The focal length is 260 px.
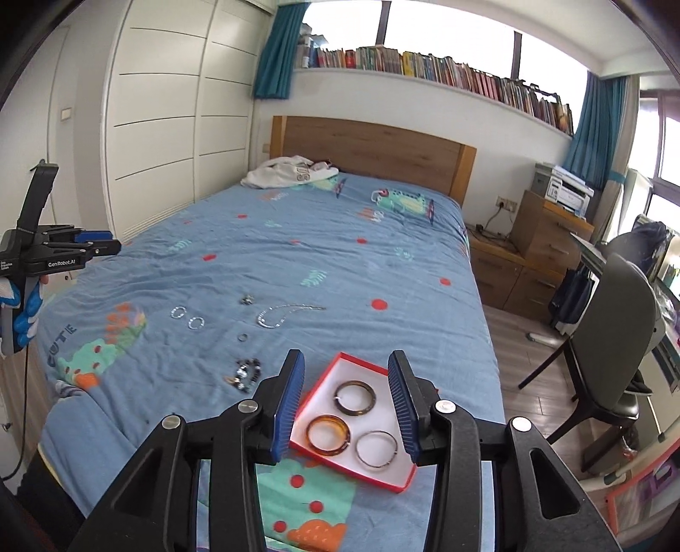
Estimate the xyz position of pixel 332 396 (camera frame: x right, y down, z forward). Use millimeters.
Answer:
(-24, 194, 449)

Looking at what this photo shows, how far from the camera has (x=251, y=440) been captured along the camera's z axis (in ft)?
0.225

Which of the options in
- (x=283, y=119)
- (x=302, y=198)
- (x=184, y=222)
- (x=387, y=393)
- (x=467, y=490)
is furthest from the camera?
(x=283, y=119)

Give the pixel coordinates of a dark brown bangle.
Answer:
(355, 396)

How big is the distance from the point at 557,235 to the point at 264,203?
70.98 inches

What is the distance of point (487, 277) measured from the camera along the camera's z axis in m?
1.589

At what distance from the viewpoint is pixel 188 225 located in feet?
3.134

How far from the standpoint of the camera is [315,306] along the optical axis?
650mm

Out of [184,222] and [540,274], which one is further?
[540,274]

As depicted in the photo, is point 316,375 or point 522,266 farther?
point 522,266

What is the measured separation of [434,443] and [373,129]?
1.966 meters

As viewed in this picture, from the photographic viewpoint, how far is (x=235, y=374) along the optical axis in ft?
1.476

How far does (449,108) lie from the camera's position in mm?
1416

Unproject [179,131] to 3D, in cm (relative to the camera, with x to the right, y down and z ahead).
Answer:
(-104.3, -99.3, 117.7)

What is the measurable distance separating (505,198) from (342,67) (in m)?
1.593

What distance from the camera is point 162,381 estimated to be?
1.315 ft

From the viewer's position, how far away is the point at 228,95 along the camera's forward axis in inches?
56.39

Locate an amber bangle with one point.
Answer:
(328,435)

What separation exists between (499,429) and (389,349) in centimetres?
50.3

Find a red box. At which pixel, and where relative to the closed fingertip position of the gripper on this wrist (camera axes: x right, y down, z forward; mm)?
(395,479), offset (76, 259, 197)

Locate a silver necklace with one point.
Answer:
(279,315)

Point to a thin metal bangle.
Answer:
(377, 449)
